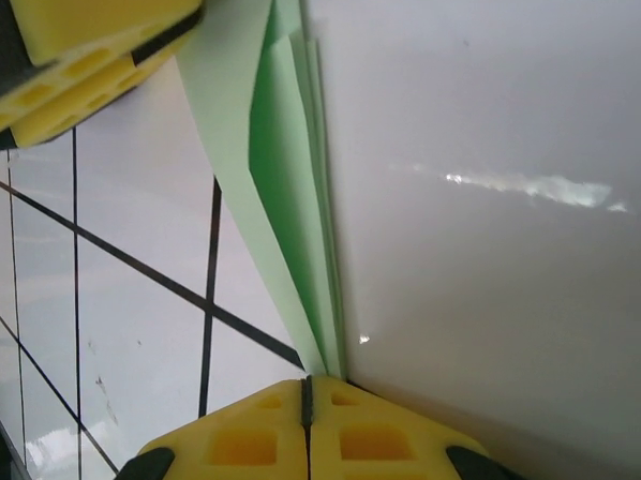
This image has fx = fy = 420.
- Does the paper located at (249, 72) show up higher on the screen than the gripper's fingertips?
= yes
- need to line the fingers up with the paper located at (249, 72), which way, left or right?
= left
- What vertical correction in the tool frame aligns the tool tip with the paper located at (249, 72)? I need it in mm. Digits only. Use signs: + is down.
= -65
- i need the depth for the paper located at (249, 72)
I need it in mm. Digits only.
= 95
